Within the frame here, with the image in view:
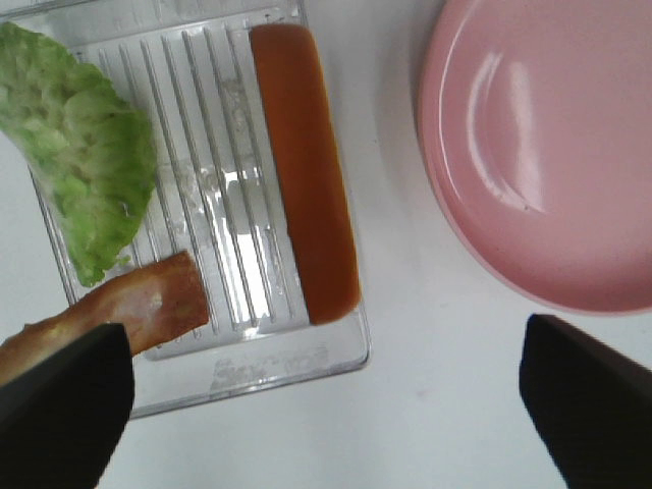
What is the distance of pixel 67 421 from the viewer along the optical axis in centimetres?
9.3

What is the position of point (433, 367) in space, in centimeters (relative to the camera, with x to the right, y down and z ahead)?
(6.5, 8.6, 29.9)

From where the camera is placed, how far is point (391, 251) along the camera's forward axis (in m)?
0.287

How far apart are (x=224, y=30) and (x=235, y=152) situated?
6.3 cm

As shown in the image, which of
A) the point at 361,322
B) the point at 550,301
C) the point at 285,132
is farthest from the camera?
the point at 361,322

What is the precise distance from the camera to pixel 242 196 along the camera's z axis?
0.907 feet

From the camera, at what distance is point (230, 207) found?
10.89 inches

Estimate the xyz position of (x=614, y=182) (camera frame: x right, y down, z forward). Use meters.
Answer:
(0.163, -0.022, 0.285)

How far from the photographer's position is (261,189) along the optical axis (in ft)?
0.907

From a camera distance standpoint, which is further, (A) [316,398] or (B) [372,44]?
(A) [316,398]

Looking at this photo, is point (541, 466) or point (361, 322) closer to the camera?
point (361, 322)

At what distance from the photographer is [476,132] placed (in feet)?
0.902

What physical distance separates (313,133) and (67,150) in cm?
15.4

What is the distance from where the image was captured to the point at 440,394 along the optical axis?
301 mm

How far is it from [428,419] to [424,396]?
0.014 meters

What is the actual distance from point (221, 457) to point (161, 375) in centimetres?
6.1

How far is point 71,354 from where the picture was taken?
100mm

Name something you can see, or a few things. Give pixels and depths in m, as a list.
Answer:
- bacon [139, 305]: 0.274 m
- lettuce [83, 154]: 0.246 m
